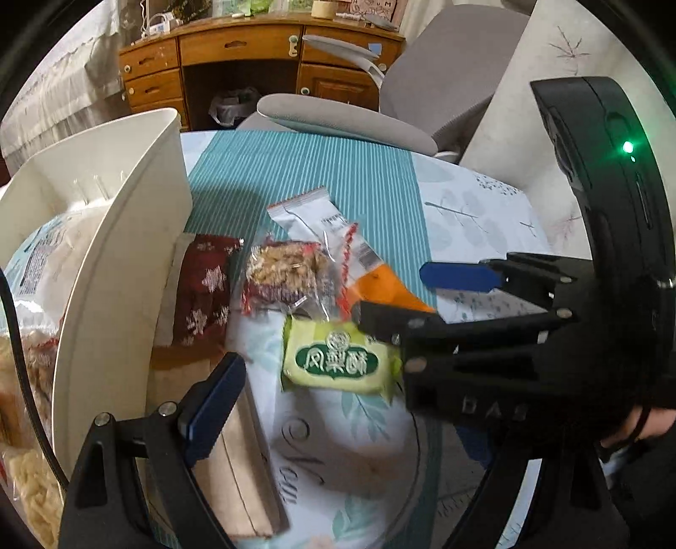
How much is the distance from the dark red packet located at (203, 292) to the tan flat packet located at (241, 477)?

Roughly 0.114m

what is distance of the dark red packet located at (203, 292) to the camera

Roughly 0.150m

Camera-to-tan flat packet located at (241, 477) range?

Roughly 0.106m

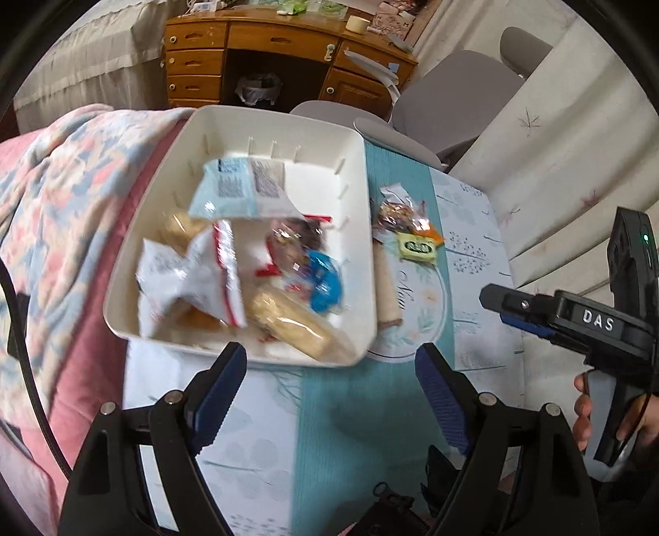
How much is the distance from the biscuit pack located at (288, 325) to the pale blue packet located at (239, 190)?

Roughly 0.165m

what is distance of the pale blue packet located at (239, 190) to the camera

Roughly 0.264m

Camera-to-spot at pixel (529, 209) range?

Roughly 0.414m

